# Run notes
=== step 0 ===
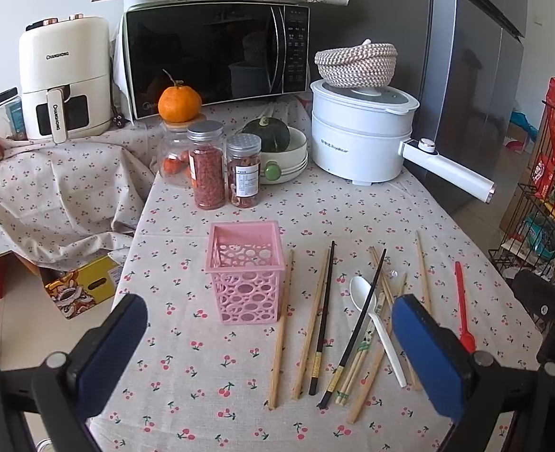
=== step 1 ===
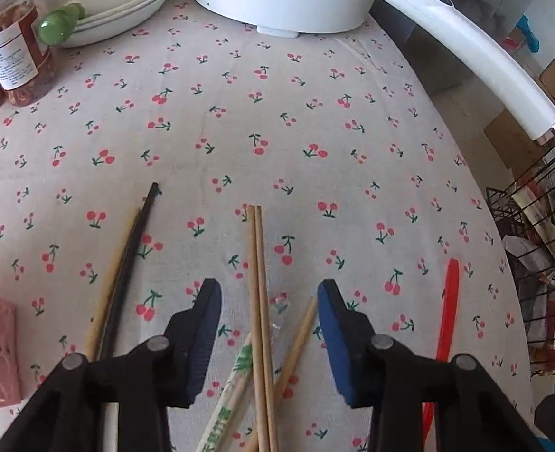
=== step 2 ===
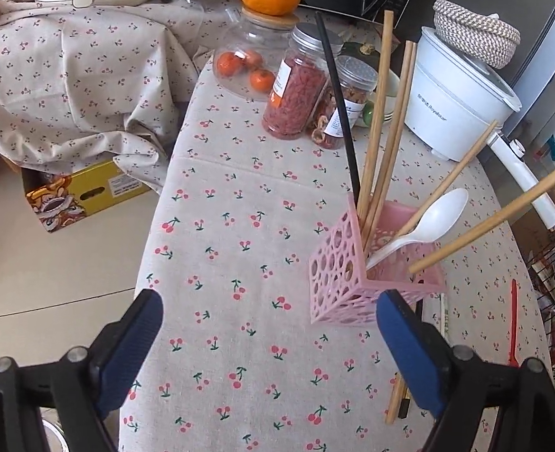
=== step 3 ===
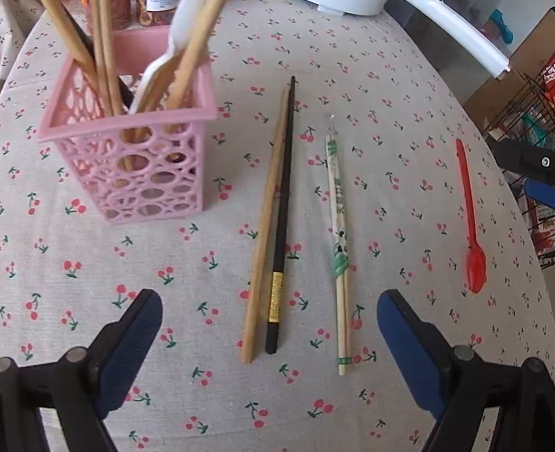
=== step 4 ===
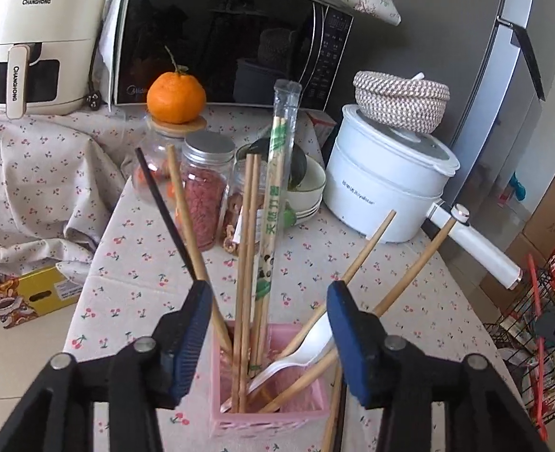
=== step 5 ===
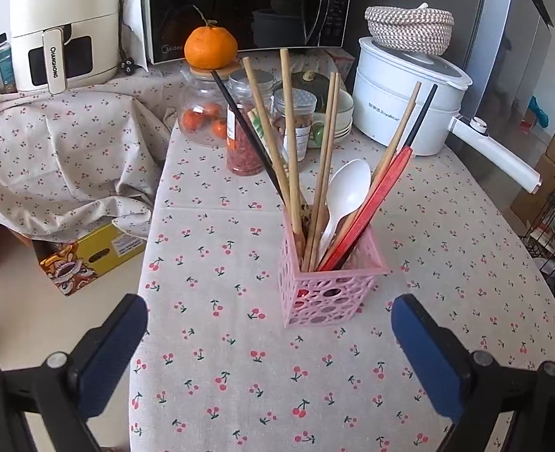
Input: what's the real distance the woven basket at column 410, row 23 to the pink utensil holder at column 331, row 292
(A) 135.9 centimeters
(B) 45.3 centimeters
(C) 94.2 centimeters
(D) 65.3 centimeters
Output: (B) 45.3 centimeters
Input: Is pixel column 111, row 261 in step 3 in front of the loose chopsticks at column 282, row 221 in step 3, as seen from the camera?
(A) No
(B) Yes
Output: (B) Yes
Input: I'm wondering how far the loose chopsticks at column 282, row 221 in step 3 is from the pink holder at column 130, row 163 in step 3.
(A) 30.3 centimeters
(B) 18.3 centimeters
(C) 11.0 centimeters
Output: (C) 11.0 centimeters
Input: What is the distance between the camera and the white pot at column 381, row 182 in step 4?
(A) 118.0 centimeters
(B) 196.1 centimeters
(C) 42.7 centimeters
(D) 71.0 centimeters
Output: (C) 42.7 centimeters
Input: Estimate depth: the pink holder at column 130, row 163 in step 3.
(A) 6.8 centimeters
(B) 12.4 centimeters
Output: (B) 12.4 centimeters
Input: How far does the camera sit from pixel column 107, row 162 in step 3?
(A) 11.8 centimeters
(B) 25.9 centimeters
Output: (A) 11.8 centimeters
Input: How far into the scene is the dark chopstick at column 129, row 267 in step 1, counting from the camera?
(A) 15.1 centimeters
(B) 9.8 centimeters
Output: (A) 15.1 centimeters
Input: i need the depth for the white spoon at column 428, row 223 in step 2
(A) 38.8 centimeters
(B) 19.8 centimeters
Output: (B) 19.8 centimeters
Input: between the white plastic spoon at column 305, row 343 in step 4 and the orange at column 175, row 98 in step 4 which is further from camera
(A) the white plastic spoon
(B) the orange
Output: (B) the orange
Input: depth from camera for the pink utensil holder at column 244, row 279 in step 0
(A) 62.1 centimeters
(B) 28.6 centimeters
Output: (B) 28.6 centimeters
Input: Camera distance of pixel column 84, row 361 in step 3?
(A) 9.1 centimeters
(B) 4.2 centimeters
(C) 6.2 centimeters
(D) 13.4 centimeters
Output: (C) 6.2 centimeters
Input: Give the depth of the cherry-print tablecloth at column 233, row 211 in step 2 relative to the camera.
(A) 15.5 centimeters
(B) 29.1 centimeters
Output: (B) 29.1 centimeters
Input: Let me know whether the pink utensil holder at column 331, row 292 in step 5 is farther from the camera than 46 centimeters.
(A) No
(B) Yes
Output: (A) No
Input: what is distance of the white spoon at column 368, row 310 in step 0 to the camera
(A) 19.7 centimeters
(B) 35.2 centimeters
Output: (B) 35.2 centimeters
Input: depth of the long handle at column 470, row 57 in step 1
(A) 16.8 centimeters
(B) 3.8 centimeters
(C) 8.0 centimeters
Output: (A) 16.8 centimeters
